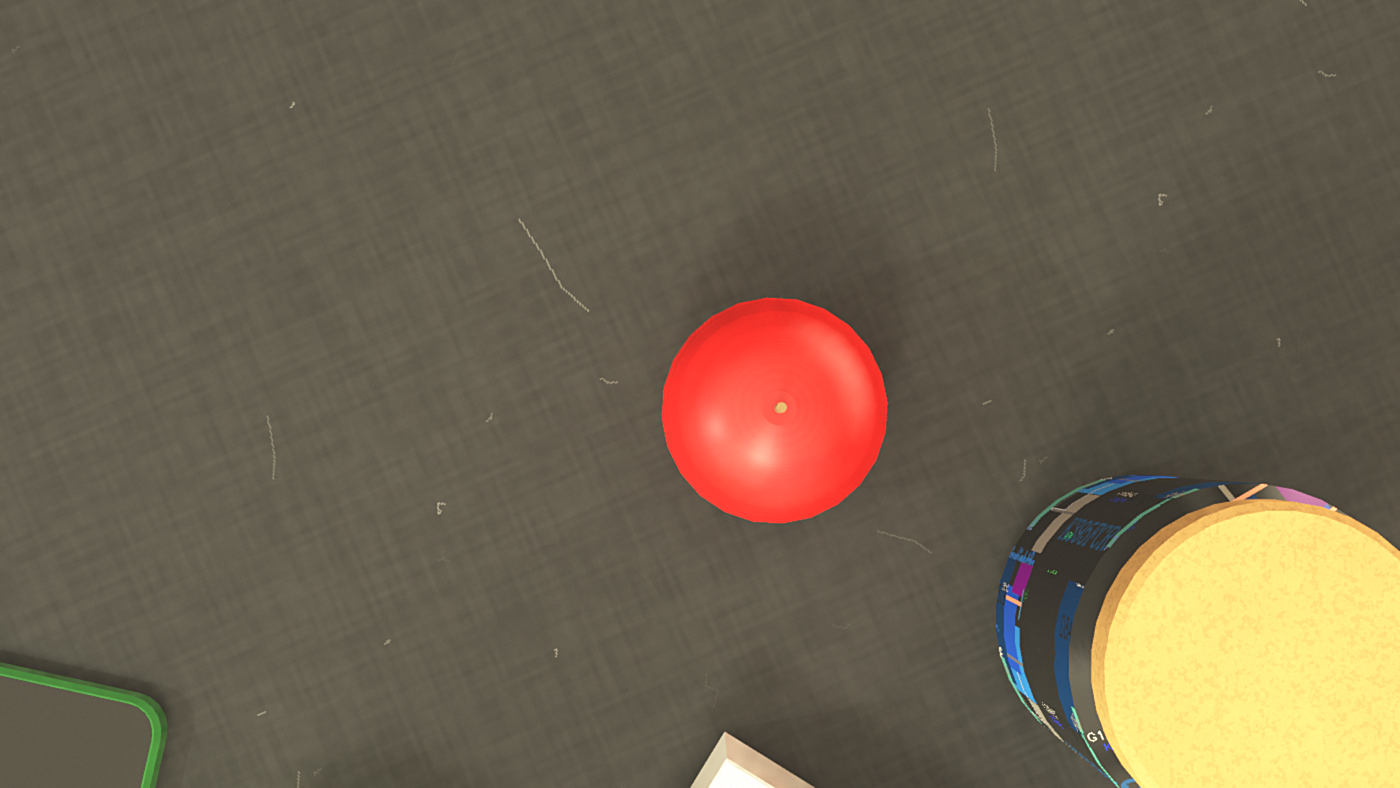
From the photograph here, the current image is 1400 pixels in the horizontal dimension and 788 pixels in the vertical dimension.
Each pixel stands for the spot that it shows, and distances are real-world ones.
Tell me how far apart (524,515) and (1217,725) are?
198mm

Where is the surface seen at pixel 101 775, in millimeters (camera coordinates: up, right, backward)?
(-107, -167, -418)

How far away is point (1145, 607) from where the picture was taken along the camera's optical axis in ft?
1.046

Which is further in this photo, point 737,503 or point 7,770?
point 7,770

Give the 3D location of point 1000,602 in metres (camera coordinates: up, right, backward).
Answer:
(-0.058, 0.084, -0.417)

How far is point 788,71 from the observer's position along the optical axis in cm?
43.3

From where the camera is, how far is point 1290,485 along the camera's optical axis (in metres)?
0.429

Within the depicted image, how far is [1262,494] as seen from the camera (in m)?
0.337

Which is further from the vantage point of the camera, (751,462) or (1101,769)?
(751,462)

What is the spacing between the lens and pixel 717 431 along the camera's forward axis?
1.239 ft

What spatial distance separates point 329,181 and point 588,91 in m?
0.079

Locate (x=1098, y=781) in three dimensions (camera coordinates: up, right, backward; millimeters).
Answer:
(-110, 114, -426)

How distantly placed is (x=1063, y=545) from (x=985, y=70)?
14.4 cm

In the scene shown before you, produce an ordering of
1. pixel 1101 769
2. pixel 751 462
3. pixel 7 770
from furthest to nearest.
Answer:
pixel 7 770 > pixel 751 462 > pixel 1101 769

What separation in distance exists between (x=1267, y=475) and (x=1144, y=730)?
0.139 metres

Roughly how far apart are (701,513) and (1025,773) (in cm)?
11.8

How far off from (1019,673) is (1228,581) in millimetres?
91

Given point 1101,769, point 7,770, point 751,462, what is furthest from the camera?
point 7,770

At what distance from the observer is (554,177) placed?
1.416 feet

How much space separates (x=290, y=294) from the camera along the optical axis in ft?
1.413

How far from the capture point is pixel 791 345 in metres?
0.378

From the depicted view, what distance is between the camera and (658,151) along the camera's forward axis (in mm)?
432

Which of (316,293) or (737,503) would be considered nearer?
(737,503)
